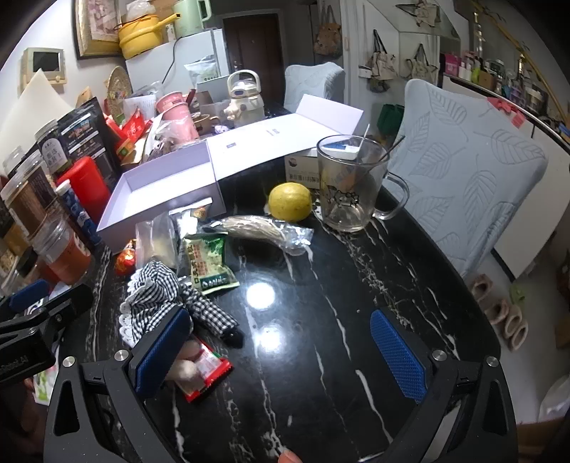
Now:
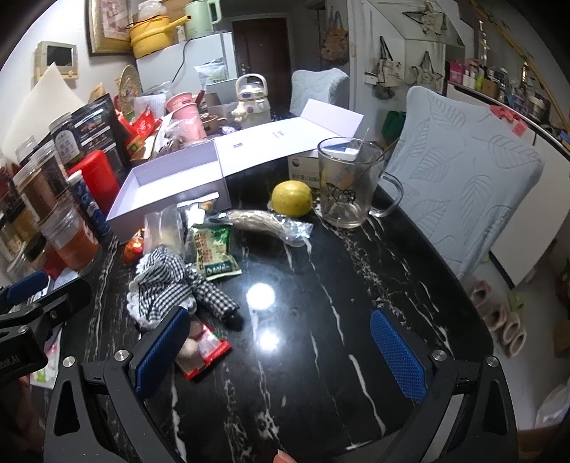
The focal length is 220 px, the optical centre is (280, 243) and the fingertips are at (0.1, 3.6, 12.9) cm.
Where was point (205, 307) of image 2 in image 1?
[202, 324]
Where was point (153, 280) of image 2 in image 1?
[145, 300]
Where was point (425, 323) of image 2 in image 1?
[433, 332]
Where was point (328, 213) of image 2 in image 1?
[329, 217]
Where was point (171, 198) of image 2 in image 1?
[162, 205]
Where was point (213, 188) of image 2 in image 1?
[206, 193]
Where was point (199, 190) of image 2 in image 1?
[192, 195]
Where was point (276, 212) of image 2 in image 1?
[274, 217]
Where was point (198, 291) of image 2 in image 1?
[194, 308]
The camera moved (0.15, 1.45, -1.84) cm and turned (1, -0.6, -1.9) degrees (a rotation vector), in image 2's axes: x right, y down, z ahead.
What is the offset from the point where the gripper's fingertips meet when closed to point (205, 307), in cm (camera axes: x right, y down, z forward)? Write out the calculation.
Same point in image 1: (202, 324)
Lens distortion: too large to triangulate
Depth by eye ≈ 23.5 cm
Right of the camera ≈ -8.7 cm
Down from the camera ≈ 7.4 cm
Offset = (right, down, depth) - fingertips = (-8.7, 7.4, 23.5) - (0.1, 3.6, 12.9) = (-8.8, 3.8, 10.6) cm
If I closed now, would that point be between the fingertips? no
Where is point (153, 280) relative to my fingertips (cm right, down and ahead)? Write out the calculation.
Same point in image 1: (145, 300)
Lens distortion: too large to triangulate
Depth by eye ≈ 17.9 cm
Right of the camera ≈ -11.9 cm
Down from the camera ≈ 3.5 cm
Offset = (right, down, depth) - fingertips = (-11.9, 3.5, 17.9) - (0.1, 3.6, 12.9) = (-12.0, -0.1, 5.0) cm
If I closed now, would that point be between the fingertips? no
